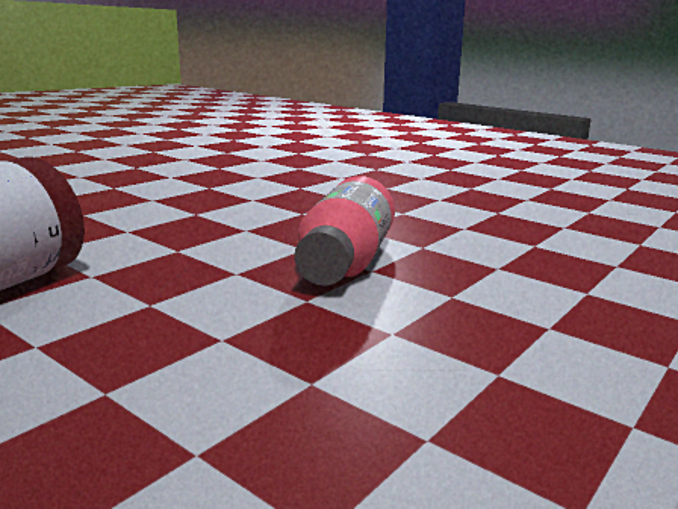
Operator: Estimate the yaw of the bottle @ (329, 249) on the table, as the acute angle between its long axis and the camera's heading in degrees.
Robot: 14 deg
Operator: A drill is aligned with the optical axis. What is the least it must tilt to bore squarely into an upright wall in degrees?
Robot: 21 deg
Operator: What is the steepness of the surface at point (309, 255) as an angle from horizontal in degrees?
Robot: 90 deg
